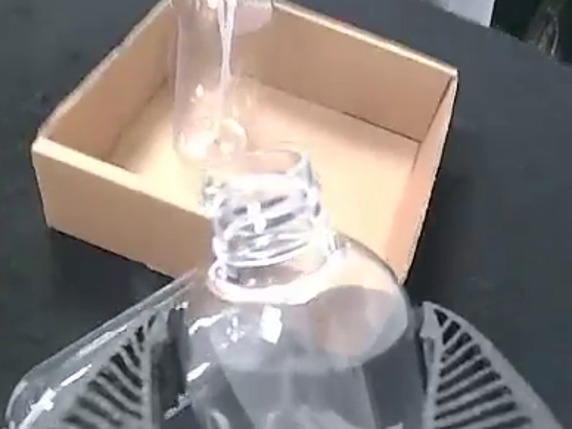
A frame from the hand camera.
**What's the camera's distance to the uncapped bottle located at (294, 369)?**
0.110 m.

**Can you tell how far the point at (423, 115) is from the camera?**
Its depth is about 0.349 m.

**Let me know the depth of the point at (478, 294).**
The point at (478, 294) sits about 0.307 m away.

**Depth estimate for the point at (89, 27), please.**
0.377 m or so.

